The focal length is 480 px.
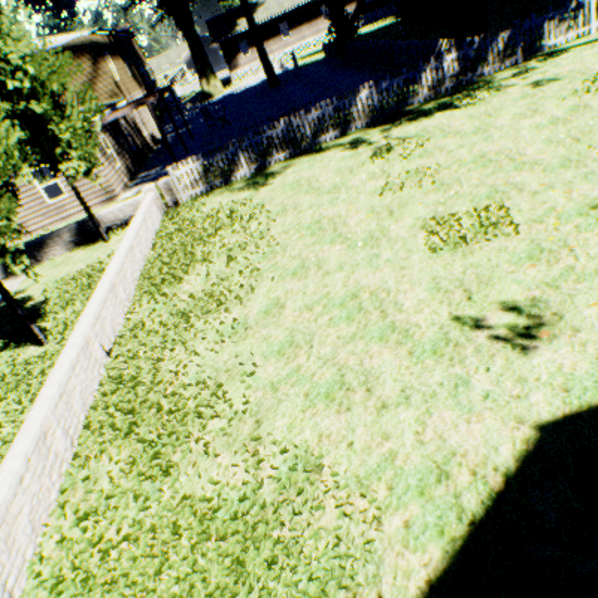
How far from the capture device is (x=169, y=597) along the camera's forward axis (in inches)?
168

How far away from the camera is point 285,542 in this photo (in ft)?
14.4

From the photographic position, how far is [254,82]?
5163 cm

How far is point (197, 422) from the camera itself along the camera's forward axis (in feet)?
21.4

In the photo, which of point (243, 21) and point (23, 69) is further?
point (243, 21)

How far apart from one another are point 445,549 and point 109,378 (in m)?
6.73

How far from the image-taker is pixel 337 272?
908 centimetres

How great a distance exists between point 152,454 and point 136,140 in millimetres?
28653

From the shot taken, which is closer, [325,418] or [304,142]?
[325,418]

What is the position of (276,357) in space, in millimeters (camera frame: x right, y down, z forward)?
(-348, 931, 7322)

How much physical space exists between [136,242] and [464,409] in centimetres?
1103

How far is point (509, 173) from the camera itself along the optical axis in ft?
33.3

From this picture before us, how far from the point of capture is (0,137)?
9.14 m

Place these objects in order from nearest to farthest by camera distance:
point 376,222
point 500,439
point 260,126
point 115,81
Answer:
point 500,439
point 376,222
point 260,126
point 115,81

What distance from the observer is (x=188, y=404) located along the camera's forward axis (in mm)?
7036

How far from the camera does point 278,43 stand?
60.1 meters

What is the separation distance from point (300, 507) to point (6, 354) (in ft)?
32.2

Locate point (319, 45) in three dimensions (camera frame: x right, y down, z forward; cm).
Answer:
(243, -2904, 6074)

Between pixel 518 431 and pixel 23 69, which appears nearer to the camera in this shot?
pixel 518 431

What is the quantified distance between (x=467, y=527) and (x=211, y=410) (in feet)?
12.9

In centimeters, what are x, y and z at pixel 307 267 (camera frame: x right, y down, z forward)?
(18, -57, 971)

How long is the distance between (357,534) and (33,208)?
2401cm

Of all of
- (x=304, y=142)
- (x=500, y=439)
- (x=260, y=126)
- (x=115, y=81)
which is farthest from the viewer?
(x=115, y=81)
